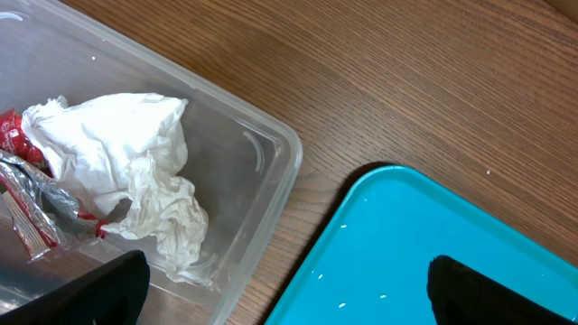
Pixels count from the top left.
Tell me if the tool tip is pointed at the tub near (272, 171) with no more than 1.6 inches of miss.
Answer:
Nope.
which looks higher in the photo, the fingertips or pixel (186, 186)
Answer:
Pixel (186, 186).
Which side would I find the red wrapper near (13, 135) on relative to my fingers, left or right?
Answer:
Left.
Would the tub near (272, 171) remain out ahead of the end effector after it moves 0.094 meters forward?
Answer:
Yep.
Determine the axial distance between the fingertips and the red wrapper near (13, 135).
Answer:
Approx. 0.144 meters.
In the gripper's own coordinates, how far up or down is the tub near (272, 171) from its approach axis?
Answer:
0.058 meters down.
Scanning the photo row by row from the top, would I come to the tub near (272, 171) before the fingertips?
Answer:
Yep.
